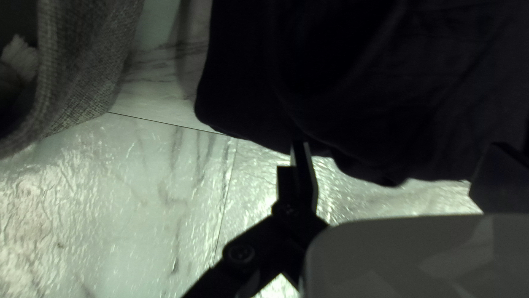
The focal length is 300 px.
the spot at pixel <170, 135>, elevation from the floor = 0 cm
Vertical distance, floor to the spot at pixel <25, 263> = 0 cm
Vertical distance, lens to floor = 23 cm
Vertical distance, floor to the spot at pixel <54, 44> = 11 cm
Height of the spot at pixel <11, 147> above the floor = 11 cm
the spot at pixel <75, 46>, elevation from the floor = 10 cm
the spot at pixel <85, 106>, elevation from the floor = 2 cm
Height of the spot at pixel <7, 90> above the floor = 4 cm
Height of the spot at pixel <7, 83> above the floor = 4 cm
